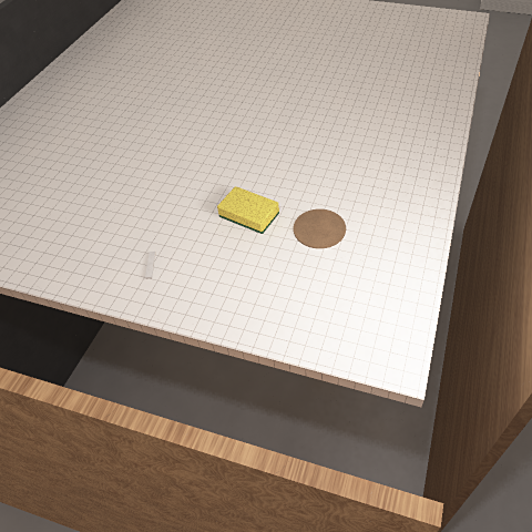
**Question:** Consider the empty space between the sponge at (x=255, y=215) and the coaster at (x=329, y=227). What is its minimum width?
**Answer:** 3.9 cm

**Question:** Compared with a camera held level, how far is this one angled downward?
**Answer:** 51°

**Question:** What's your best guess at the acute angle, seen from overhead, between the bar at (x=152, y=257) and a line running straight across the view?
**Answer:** 89°

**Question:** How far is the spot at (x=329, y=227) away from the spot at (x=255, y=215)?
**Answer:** 14.4 cm

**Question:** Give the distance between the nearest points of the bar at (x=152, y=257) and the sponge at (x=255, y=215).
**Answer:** 14.4 cm

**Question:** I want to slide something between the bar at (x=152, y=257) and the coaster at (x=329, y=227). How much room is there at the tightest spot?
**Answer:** 26.4 cm

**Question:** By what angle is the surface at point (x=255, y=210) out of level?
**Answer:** 0°

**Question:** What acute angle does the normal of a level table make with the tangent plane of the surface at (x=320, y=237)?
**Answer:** 90°

